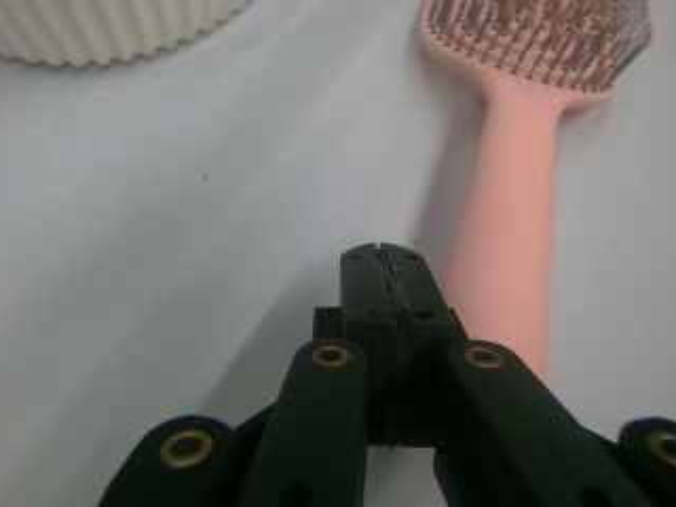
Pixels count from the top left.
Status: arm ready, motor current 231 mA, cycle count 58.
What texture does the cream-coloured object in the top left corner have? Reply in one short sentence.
It has ridges along its side that give it a wavy edge.
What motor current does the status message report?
231 mA
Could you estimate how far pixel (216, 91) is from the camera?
152 millimetres
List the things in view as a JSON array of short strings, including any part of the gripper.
["pink hairbrush", "cream ridged object", "black gripper", "white surface"]
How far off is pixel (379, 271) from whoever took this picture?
92 millimetres
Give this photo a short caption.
Closed gripper beside a hairbrush
